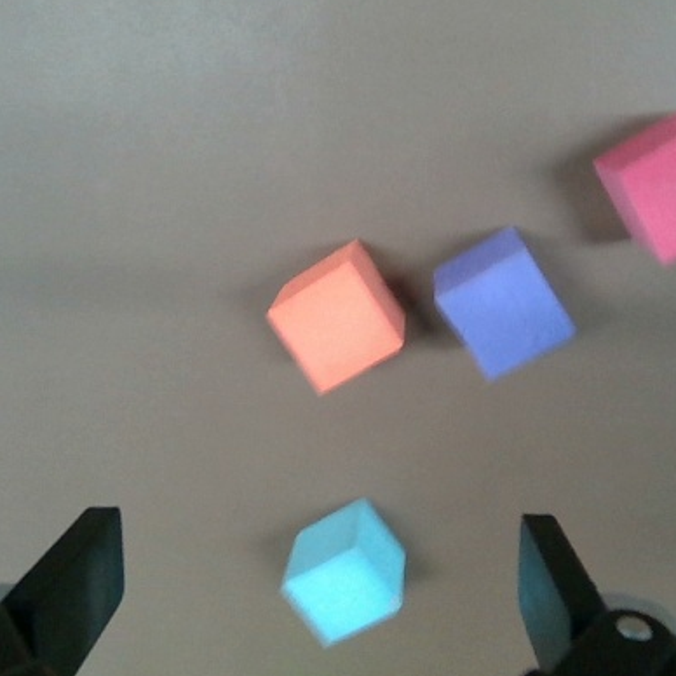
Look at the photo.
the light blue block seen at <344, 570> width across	0.091 m
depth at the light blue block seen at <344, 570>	0.463 m
